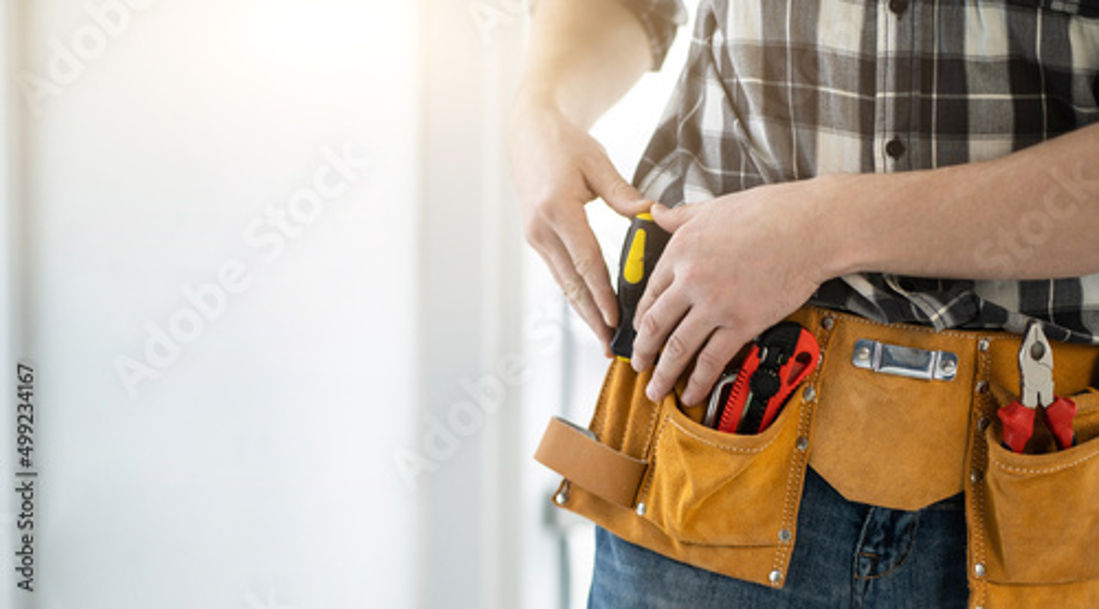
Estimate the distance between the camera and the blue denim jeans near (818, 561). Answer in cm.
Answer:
Its depth is about 96.9 centimeters.
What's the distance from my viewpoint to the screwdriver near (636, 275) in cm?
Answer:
It's about 100.2 centimeters away.
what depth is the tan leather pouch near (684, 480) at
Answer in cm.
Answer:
Depth: 97.9 centimeters.
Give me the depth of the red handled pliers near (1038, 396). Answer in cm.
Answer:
It's about 93.1 centimeters away.
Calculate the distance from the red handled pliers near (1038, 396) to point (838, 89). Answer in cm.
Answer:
Looks like 25.7 centimeters.
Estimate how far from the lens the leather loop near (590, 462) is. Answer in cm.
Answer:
Maybe 102.1 centimeters.
